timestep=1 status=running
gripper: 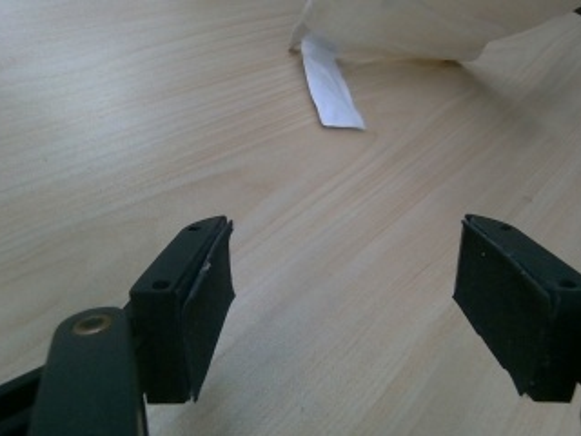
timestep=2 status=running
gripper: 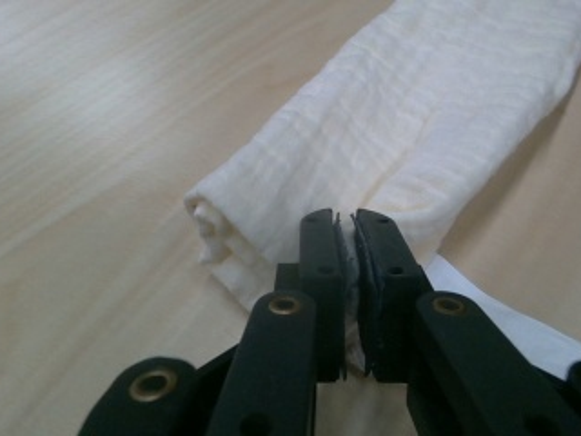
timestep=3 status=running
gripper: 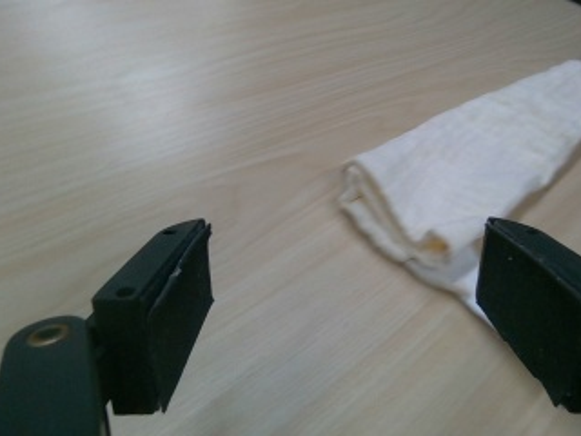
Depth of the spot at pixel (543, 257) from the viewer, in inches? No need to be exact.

3 in

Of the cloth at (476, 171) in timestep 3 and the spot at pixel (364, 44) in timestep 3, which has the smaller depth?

the cloth at (476, 171) in timestep 3

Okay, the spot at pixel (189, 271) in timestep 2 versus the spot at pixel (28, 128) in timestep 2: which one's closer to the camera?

the spot at pixel (189, 271) in timestep 2

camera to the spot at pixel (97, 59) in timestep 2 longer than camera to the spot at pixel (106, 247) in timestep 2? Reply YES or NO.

YES

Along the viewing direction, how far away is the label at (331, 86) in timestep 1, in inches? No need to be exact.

10 in

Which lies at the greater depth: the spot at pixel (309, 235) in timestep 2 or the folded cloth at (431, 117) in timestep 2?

the folded cloth at (431, 117) in timestep 2

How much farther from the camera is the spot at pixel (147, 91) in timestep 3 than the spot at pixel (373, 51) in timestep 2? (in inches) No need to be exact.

4 in

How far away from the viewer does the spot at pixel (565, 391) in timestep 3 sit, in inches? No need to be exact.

3 in

